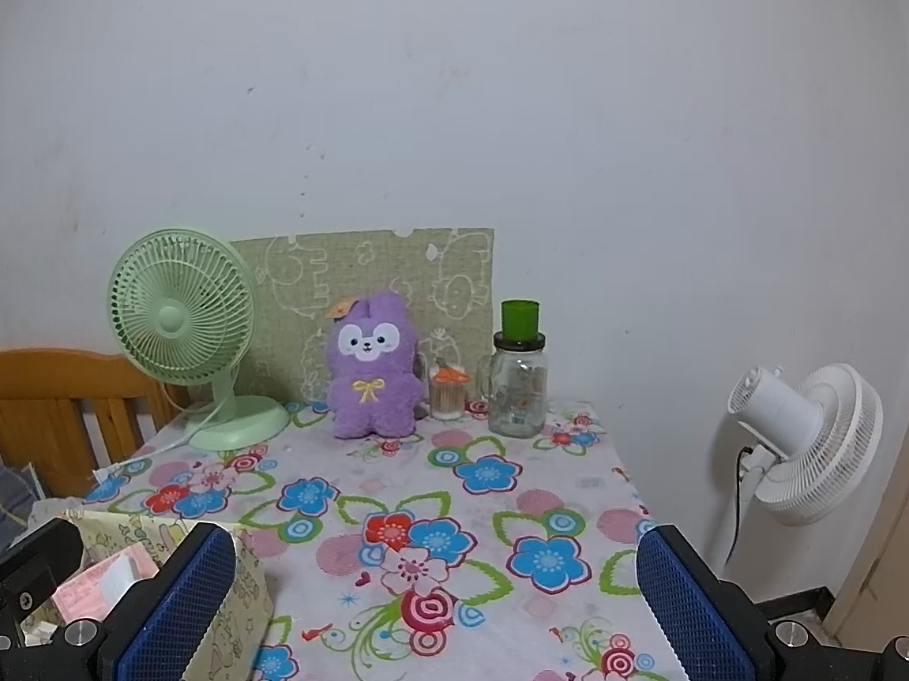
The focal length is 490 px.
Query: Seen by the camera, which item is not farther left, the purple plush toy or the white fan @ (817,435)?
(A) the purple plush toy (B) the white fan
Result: (B)
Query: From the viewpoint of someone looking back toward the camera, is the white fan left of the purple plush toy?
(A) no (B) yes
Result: (B)
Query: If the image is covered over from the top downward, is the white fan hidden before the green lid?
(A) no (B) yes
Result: (A)
